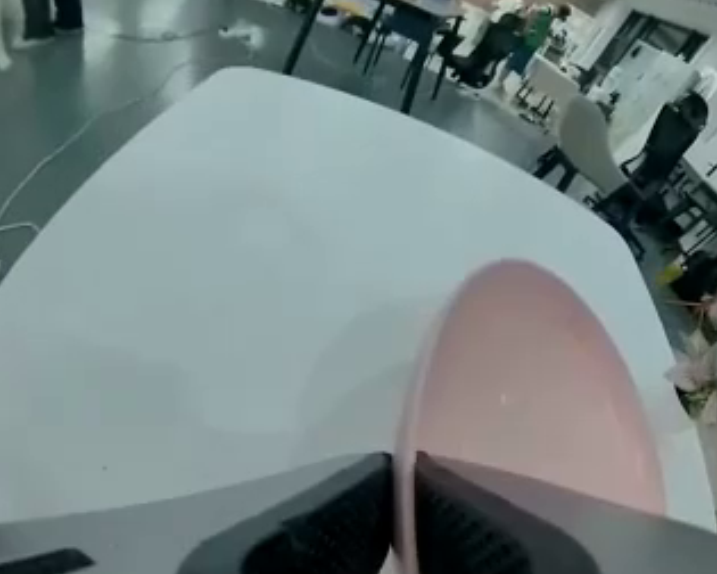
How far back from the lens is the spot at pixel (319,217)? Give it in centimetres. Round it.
27 centimetres
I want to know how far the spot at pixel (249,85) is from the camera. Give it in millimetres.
347 millimetres
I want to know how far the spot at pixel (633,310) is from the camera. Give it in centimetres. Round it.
34 centimetres
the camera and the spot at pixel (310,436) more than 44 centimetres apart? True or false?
False
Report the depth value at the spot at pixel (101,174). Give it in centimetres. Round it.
23 centimetres
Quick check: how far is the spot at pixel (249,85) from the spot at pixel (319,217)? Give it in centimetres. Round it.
21 centimetres
